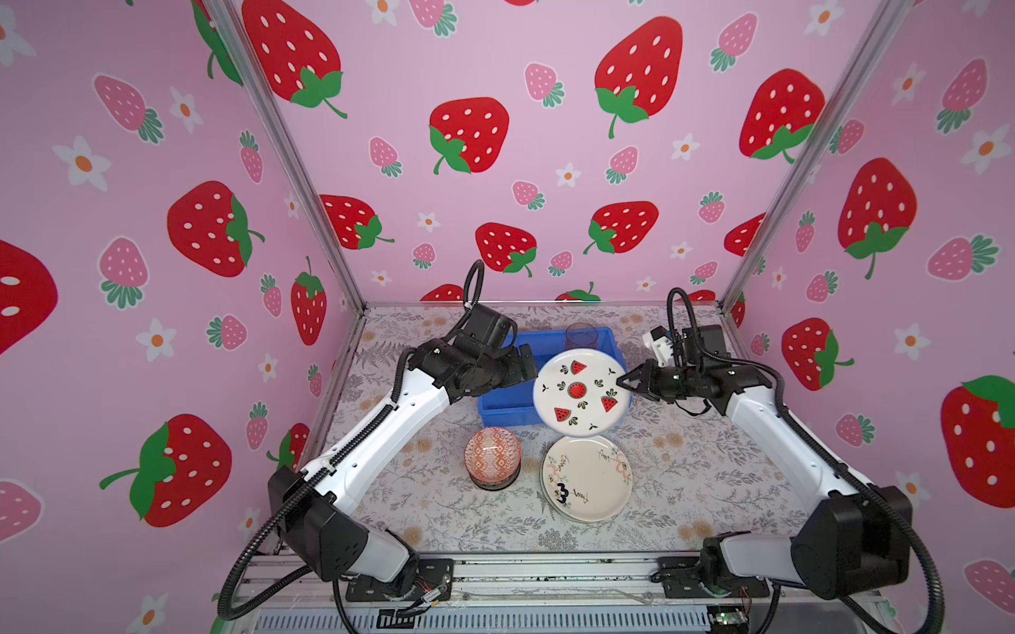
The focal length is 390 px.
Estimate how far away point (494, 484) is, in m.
0.787
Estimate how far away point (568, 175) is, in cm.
95.9
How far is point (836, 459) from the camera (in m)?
0.462
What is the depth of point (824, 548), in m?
0.423
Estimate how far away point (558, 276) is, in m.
1.204
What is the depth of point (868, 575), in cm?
42.1
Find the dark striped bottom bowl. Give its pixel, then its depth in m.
(489, 485), 0.792 m
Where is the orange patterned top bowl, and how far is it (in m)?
(492, 454), 0.847 m
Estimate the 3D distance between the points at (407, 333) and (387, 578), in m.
0.686
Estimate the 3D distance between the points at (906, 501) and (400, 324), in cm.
113.4
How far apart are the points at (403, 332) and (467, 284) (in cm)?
56.9
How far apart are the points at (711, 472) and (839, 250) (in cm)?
55.5
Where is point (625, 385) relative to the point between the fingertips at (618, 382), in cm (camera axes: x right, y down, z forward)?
0.7, 0.5, -2.8
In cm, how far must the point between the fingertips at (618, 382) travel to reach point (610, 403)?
5.1
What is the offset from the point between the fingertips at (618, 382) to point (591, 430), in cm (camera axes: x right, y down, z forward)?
-6.6, 9.2, -4.4
